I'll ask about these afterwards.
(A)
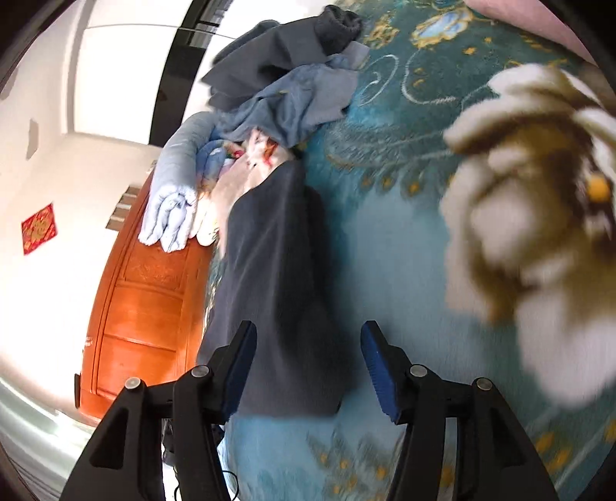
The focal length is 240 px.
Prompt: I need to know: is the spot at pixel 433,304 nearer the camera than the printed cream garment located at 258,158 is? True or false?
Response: True.

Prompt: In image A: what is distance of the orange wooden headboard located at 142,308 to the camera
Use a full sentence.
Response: From where the picture was taken, the orange wooden headboard located at 142,308 is about 91.1 centimeters away.

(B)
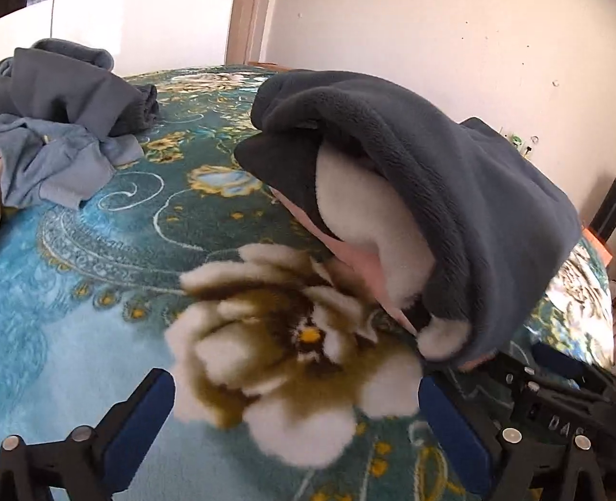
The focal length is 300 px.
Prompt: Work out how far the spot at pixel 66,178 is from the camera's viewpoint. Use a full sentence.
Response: In this image, the depth of the spot at pixel 66,178 is roughly 18.3 centimeters.

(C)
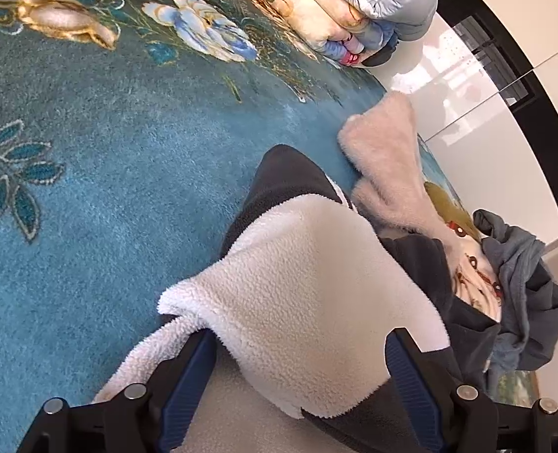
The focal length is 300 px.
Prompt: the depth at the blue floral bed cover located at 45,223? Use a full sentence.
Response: From where the picture was taken, the blue floral bed cover located at 45,223 is about 10.2 centimeters away.

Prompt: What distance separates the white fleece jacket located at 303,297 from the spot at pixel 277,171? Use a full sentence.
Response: Taking depth into account, the white fleece jacket located at 303,297 and the spot at pixel 277,171 are 10.0 centimeters apart.

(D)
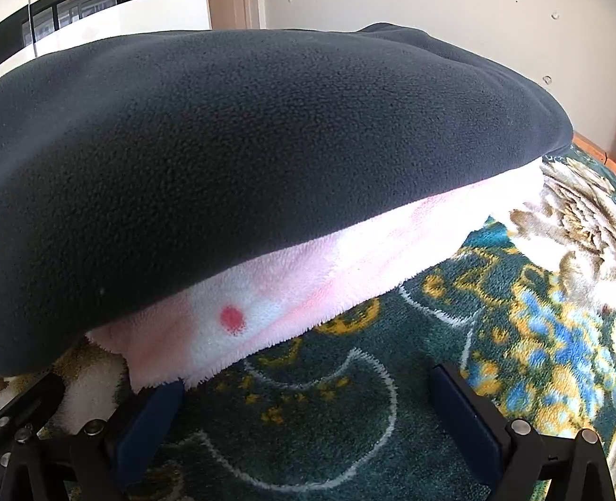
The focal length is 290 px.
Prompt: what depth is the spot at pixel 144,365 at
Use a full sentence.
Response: Judging by eye, the spot at pixel 144,365 is 8.3 centimeters from the camera.

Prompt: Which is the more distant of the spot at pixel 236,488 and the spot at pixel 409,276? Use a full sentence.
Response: Between the spot at pixel 236,488 and the spot at pixel 409,276, the more distant from the lens is the spot at pixel 409,276.

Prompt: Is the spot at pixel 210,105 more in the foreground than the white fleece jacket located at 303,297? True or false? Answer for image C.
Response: False.

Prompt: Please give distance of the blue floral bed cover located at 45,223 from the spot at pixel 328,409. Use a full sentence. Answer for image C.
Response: The actual distance between the blue floral bed cover located at 45,223 and the spot at pixel 328,409 is close to 14.7 centimeters.

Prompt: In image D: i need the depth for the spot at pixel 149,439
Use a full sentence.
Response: The depth of the spot at pixel 149,439 is 6.5 centimeters.

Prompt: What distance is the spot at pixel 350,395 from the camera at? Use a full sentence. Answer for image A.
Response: The distance from the camera to the spot at pixel 350,395 is 13.8 centimeters.

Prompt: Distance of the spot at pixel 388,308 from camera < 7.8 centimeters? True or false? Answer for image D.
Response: False.

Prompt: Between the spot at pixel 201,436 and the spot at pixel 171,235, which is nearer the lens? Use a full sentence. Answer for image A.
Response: From the camera's viewpoint, the closer of the spot at pixel 171,235 and the spot at pixel 201,436 is the spot at pixel 201,436.

